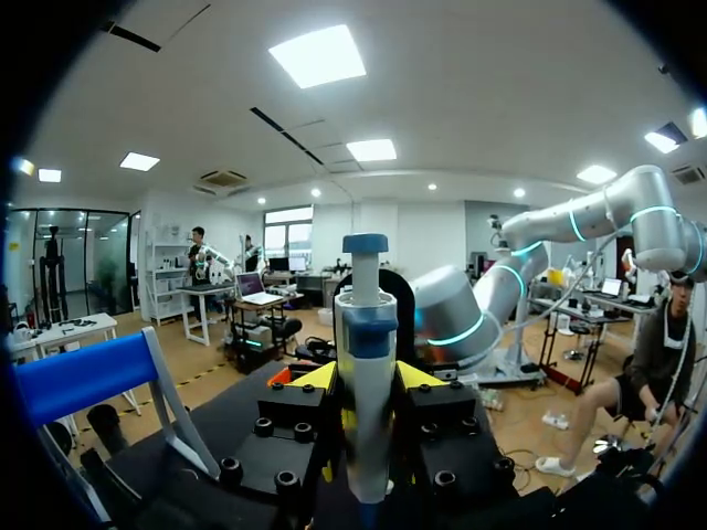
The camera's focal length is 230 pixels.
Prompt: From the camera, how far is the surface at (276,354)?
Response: The depth is 2.48 metres.

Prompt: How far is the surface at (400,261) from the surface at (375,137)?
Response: Roughly 3.06 metres in a straight line.

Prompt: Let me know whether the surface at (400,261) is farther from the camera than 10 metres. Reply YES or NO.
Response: NO

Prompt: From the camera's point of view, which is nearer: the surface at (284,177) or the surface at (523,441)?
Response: The surface at (523,441) is closer to the camera.

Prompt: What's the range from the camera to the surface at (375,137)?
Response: 2.57 metres.

